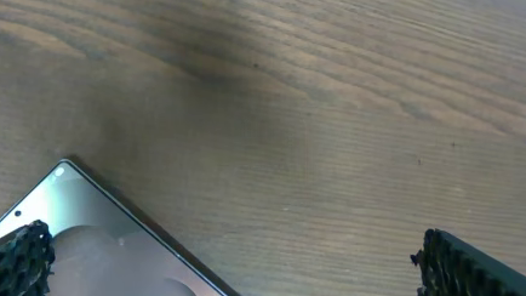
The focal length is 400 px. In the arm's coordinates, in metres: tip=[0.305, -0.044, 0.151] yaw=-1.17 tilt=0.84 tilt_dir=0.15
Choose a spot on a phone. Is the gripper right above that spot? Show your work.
Phone: at (129, 283)
Where the gripper would land: (175, 254)
Error right in the image ≈ -0.024 m
Error up in the image ≈ -0.016 m
Image right, in the arm's axes = (cos(yaw), sin(yaw)) = (cos(-1.17), sin(-1.17)) = (0.390, -0.921)
Image up, in the arm's axes = (-sin(yaw), cos(yaw)) = (0.921, 0.390)
Move = error right × image right + error up × image up = -0.024 × (0.390, -0.921) + (-0.016) × (0.921, 0.390) = (-0.024, 0.016) m
Goal = tip + move = (0.305, -0.044) + (-0.024, 0.016) = (0.281, -0.028) m
Length of the move = √((-0.024)² + 0.016²) = 0.029 m
Lined up (within 0.02 m)? 0.029 ≥ 0.02, so no
